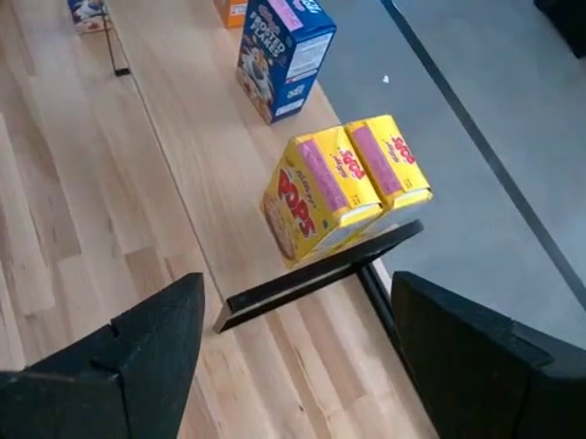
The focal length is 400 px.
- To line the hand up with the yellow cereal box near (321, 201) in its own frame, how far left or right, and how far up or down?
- It's 1.1 inches right and 1.2 inches down.
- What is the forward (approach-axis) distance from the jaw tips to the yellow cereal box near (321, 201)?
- Looks like 6.6 inches.
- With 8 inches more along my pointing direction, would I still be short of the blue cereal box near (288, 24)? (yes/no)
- Yes
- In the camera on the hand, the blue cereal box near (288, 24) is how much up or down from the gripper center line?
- Nudge it 3.6 inches up.
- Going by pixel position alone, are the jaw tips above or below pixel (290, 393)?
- In the frame, the jaw tips are above pixel (290, 393).
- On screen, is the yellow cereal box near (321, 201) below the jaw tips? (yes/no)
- No.
